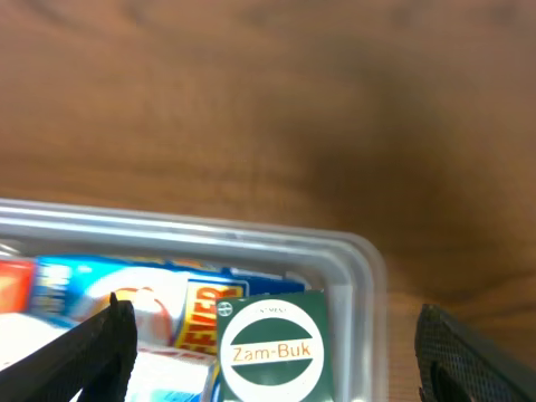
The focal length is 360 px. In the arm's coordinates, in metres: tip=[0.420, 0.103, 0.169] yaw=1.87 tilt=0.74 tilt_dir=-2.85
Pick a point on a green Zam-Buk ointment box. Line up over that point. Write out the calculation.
Green Zam-Buk ointment box: pixel (273, 325)
Where the gripper would land: (275, 323)
Error right in the image: about -0.001 m
Error up in the image: about -0.001 m
Image right, in the arm's axes = (cos(yaw), sin(yaw)) = (cos(1.87), sin(1.87)) = (-0.295, 0.956)
Image up, in the arm's axes = (-sin(yaw), cos(yaw)) = (-0.956, -0.295)
Move = error right * image right + error up * image up = -0.001 * (-0.295, 0.956) + (-0.001) * (-0.956, -0.295) = (0.001, -0.001) m
Target = tip + move = (0.420, 0.103) + (0.001, -0.001) = (0.421, 0.102) m
Length of the move = sqrt(0.001^2 + (-0.001)^2) = 0.001 m
Already lined up (within 0.02 m)? 0.001 < 0.02, so yes
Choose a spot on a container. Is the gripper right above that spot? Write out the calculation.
Container: pixel (329, 258)
Where the gripper would land: (275, 323)
Error right in the image: about 0.030 m
Error up in the image: about 0.036 m
Image right, in the arm's axes = (cos(yaw), sin(yaw)) = (cos(1.87), sin(1.87)) = (-0.295, 0.956)
Image up, in the arm's axes = (-sin(yaw), cos(yaw)) = (-0.956, -0.295)
Move = error right * image right + error up * image up = 0.030 * (-0.295, 0.956) + 0.036 * (-0.956, -0.295) = (-0.043, 0.018) m
Target = tip + move = (0.420, 0.103) + (-0.043, 0.018) = (0.377, 0.121) m
Length of the move = sqrt((-0.043)^2 + 0.018^2) = 0.047 m
Lined up (within 0.02 m)? 0.047 >= 0.02, so no
